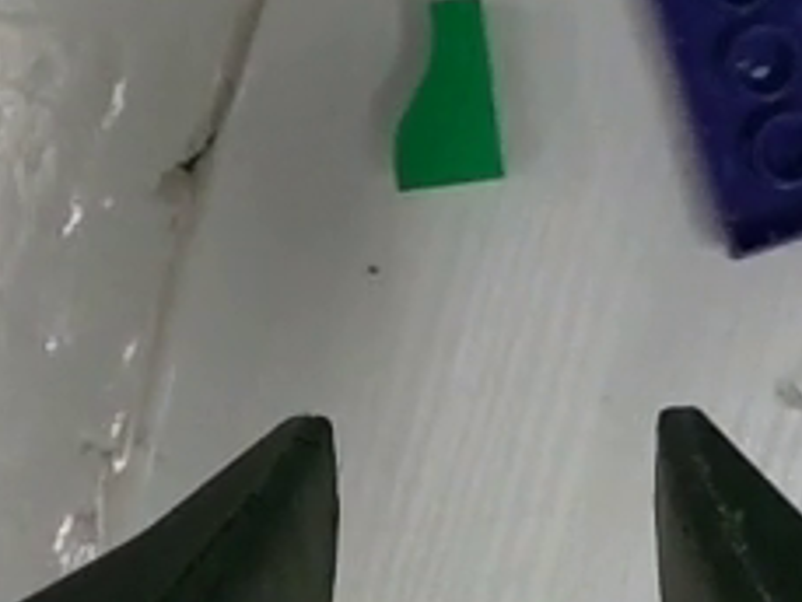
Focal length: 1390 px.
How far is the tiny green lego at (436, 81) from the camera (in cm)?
24.6
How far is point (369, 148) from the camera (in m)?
0.251
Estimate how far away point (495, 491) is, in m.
0.258
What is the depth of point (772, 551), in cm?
10.2
